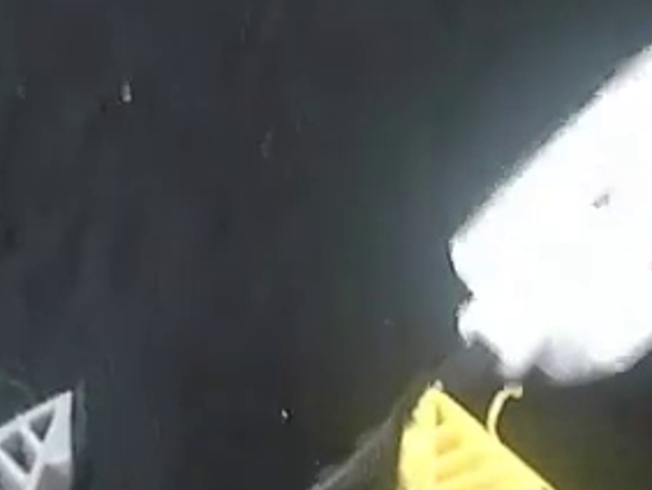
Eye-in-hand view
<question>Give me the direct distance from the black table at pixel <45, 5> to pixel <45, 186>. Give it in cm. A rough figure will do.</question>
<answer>4 centimeters</answer>
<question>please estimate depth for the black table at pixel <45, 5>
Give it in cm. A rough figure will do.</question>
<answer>19 centimeters</answer>
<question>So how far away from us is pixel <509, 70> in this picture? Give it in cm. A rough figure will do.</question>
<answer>20 centimeters</answer>
